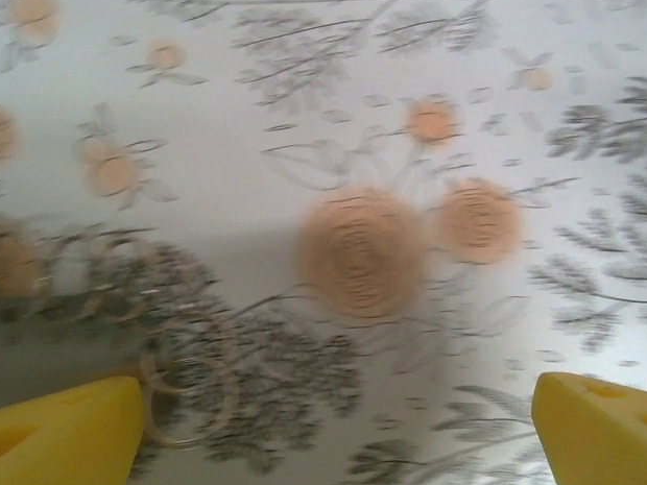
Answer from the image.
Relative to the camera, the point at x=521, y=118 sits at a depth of 5.8 in.
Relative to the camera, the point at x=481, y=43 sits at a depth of 6.0 in.
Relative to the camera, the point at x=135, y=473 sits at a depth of 4.1 in.
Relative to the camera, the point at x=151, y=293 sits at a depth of 4.5 in.
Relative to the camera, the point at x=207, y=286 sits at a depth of 4.6 in.
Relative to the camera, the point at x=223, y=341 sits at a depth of 4.5 in.
